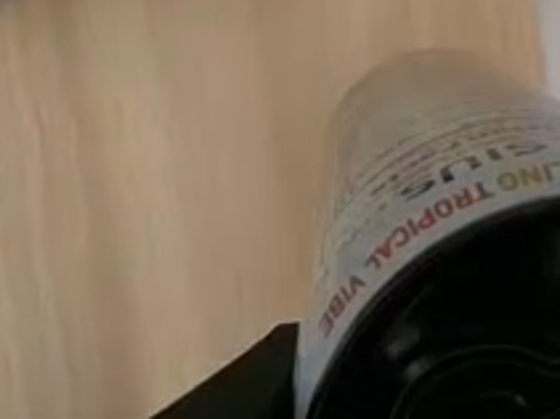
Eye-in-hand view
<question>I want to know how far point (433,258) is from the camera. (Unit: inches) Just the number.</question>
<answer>2.9</answer>
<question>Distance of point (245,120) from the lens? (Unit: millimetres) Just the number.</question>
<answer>243</answer>
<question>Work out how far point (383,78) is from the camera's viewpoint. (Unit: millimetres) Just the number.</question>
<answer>212</answer>
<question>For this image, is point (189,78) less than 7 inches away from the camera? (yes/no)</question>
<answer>No</answer>
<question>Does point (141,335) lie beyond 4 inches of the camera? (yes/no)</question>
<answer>Yes</answer>
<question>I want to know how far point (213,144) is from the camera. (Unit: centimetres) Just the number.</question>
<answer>24.5</answer>
